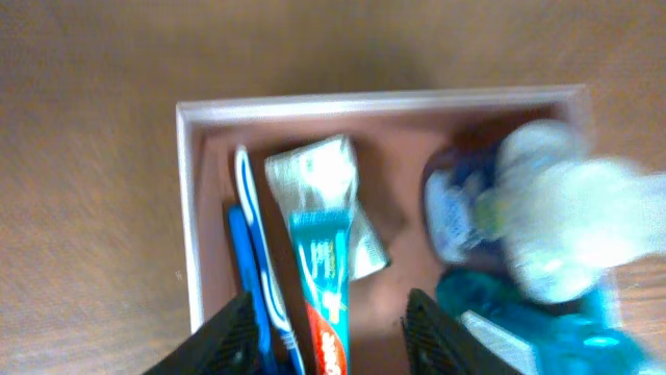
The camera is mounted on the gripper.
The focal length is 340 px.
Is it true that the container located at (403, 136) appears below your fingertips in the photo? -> no
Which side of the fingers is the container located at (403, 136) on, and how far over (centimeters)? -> 5.1 centimetres right
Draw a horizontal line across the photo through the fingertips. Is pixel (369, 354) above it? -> no
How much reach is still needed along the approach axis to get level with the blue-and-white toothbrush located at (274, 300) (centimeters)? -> approx. 9.2 centimetres
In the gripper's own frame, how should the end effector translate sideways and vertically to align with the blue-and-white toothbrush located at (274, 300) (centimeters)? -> 3.8 centimetres left and 8.8 centimetres down
